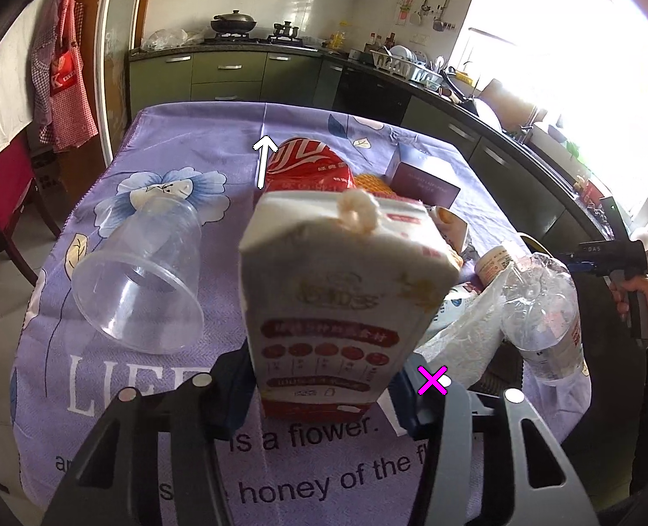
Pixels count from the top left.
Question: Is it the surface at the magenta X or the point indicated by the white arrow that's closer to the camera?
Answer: the surface at the magenta X

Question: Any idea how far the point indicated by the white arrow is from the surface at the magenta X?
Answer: approximately 0.356 meters

